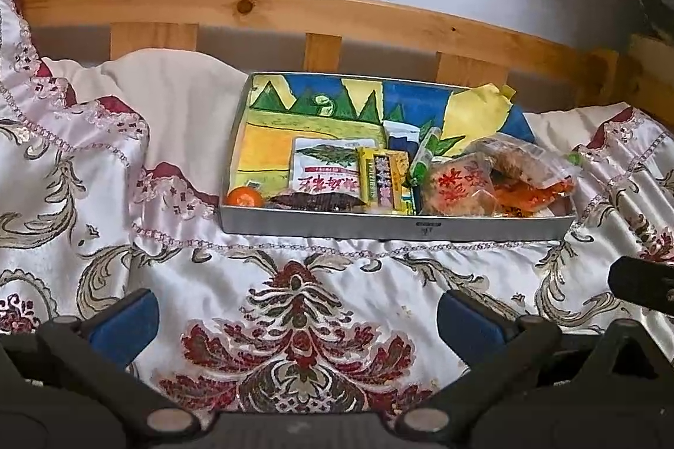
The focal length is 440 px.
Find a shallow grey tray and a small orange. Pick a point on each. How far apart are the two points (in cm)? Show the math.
Shallow grey tray: at (390, 230), depth ≈ 37.6 cm
Small orange: at (244, 197), depth ≈ 38.5 cm
Offset across the image ≈ 13.1 cm
Depth offset = 38.5 − 37.6 = 0.9 cm
Straight-line distance = √(offset across the image² + depth offset²) = √(13.1² + 0.9²) = 13.1 cm
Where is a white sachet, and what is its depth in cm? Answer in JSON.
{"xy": [325, 174], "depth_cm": 43.3}
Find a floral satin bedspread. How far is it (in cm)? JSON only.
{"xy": [1, 191], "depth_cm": 30.4}
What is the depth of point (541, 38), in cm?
56.1
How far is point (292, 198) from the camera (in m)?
0.40
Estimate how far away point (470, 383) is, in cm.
6.8
